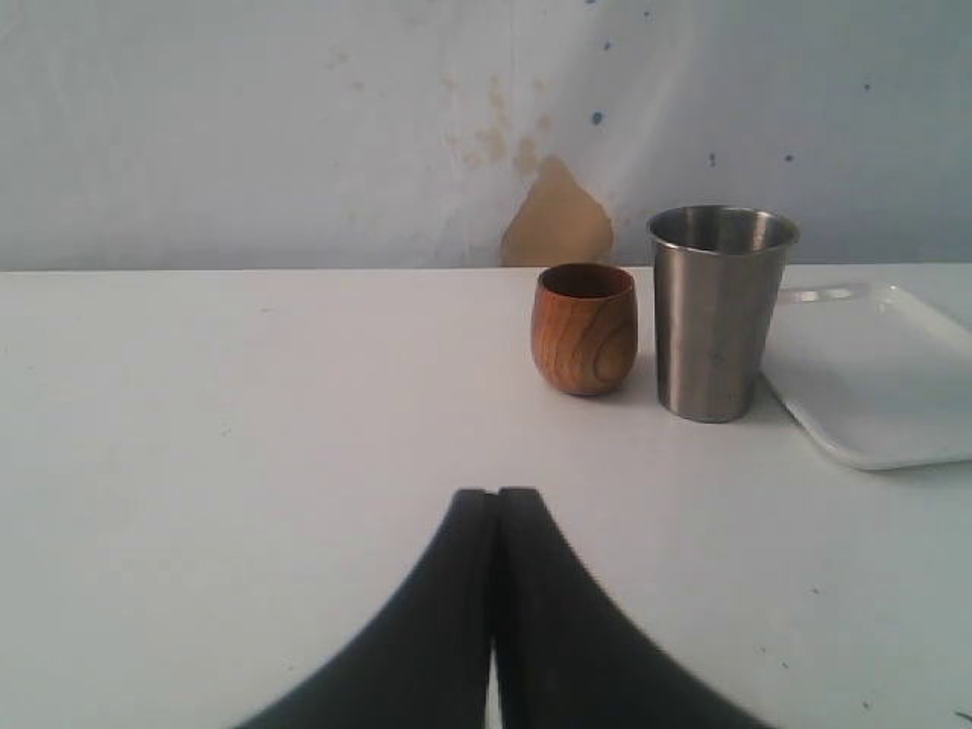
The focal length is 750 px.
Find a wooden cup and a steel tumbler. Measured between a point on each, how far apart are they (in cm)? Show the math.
Wooden cup: pixel (585, 327), depth ≈ 47.4 cm
Steel tumbler: pixel (717, 312), depth ≈ 43.3 cm
Difference in the image plane ≈ 7.1 cm
Depth difference = 47.4 - 43.3 = 4.1 cm
Total distance = sqrt(difference in the image plane^2 + depth difference^2) = sqrt(7.1^2 + 4.1^2) = 8.2 cm
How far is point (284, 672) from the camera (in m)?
0.319
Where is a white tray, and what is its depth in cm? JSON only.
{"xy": [890, 380], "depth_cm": 50.9}
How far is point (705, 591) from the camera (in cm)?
35.1
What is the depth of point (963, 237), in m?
0.741
